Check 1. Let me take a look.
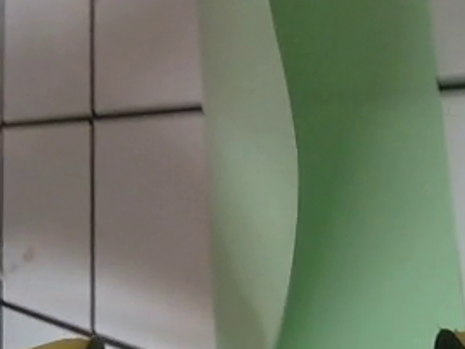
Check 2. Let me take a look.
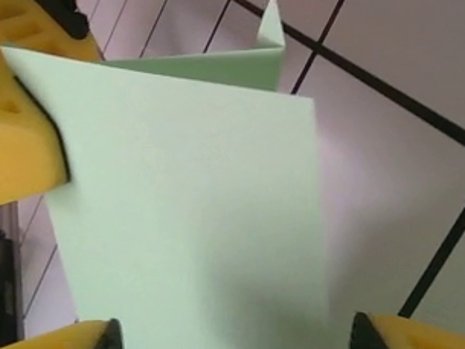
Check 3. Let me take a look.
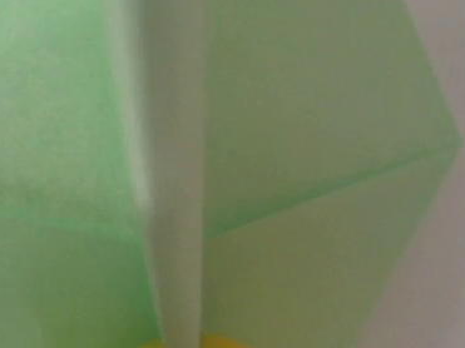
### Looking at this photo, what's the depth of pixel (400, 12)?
100mm

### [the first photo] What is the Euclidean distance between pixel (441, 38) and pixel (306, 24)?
50mm

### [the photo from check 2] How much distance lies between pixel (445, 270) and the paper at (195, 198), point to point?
84mm

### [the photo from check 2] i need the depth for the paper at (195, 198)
99mm

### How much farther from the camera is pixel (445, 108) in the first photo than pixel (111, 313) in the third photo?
105mm

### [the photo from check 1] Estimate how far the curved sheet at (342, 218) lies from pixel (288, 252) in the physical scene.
26mm

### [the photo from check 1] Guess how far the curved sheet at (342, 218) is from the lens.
208mm

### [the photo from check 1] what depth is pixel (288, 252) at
225mm

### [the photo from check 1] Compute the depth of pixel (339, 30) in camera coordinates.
206mm

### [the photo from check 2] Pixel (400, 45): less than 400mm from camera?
Yes

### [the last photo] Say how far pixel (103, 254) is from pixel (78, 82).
25mm

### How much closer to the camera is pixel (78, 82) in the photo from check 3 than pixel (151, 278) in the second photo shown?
54mm

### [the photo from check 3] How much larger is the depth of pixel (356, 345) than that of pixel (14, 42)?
47mm

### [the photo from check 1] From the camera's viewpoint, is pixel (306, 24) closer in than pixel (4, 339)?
Yes

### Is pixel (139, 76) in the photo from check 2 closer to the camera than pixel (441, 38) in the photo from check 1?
Yes

